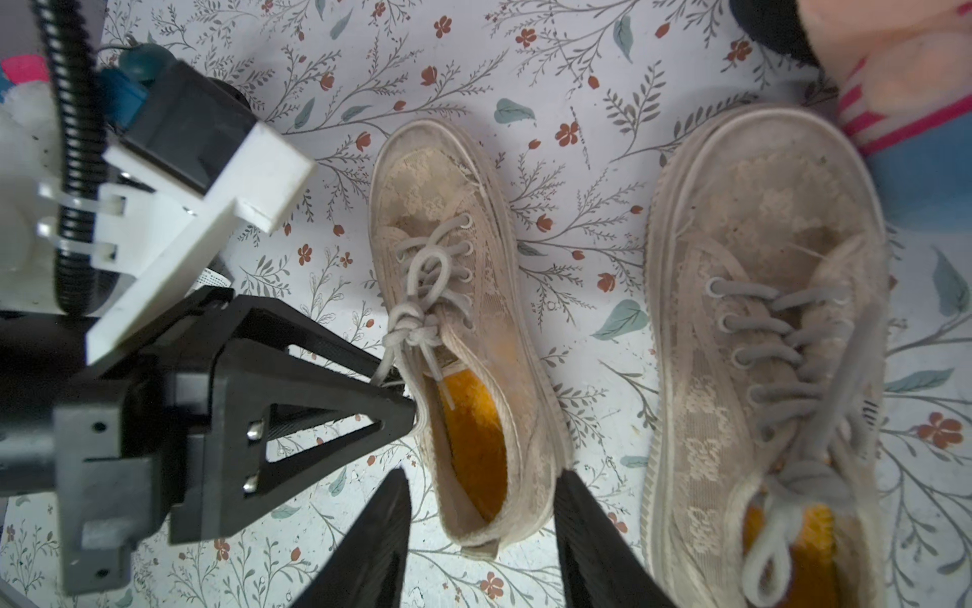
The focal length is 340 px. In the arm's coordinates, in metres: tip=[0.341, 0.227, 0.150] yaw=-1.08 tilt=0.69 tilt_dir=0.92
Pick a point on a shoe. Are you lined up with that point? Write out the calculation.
Shoe: at (474, 319)
Where the gripper would land if lowered straight down: (533, 436)
Offset right in the picture: about -0.030 m
Offset up in the picture: about 0.052 m
Picture right, in the arm's axes = (cos(yaw), sin(yaw)) = (cos(-1.08), sin(-1.08)) = (0.471, -0.882)
Picture up, in the arm's axes = (-sin(yaw), cos(yaw)) = (0.882, 0.471)
Move = offset right * picture right + offset up * picture up = -0.030 * (0.471, -0.882) + 0.052 * (0.882, 0.471) = (0.032, 0.051) m
Target = tip + move = (0.341, 0.227) + (0.032, 0.051) = (0.373, 0.278) m
Length of the move = sqrt(0.032^2 + 0.051^2) = 0.060 m
Lined up (within 0.02 m)? 0.060 >= 0.02, so no
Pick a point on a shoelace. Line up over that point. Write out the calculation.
Shoelace: at (808, 482)
Where the gripper would land if lowered straight down: (533, 436)
Offset right in the picture: about 0.093 m
Offset up in the picture: about -0.001 m
Picture right, in the arm's axes = (cos(yaw), sin(yaw)) = (cos(-1.08), sin(-1.08)) = (0.471, -0.882)
Picture up, in the arm's axes = (-sin(yaw), cos(yaw)) = (0.882, 0.471)
Move = offset right * picture right + offset up * picture up = 0.093 * (0.471, -0.882) + (-0.001) * (0.882, 0.471) = (0.043, -0.082) m
Target = tip + move = (0.341, 0.227) + (0.043, -0.082) = (0.384, 0.145) m
Length of the move = sqrt(0.043^2 + (-0.082)^2) = 0.093 m
Already lined up (within 0.02 m)? 0.093 >= 0.02, so no
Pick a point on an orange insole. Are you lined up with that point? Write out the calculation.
Orange insole: at (474, 427)
Where the gripper would land if lowered straight down: (533, 436)
Offset right in the picture: about -0.040 m
Offset up in the picture: about -0.003 m
Picture right, in the arm's axes = (cos(yaw), sin(yaw)) = (cos(-1.08), sin(-1.08)) = (0.471, -0.882)
Picture up, in the arm's axes = (-sin(yaw), cos(yaw)) = (0.882, 0.471)
Move = offset right * picture right + offset up * picture up = -0.040 * (0.471, -0.882) + (-0.003) * (0.882, 0.471) = (-0.021, 0.034) m
Target = tip + move = (0.341, 0.227) + (-0.021, 0.034) = (0.320, 0.261) m
Length of the move = sqrt((-0.021)^2 + 0.034^2) = 0.040 m
Lined up (within 0.02 m)? 0.040 >= 0.02, so no
